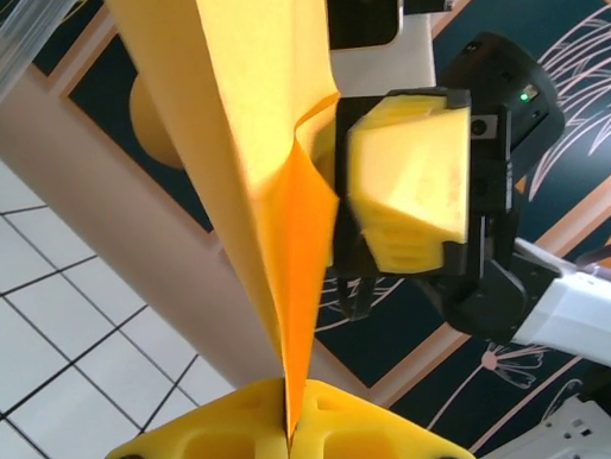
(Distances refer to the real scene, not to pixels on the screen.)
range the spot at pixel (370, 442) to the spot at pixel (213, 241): 67.9 centimetres
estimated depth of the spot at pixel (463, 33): 66.0 centimetres
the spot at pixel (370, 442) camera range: 7.0 centimetres
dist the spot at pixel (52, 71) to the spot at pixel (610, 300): 77.1 centimetres
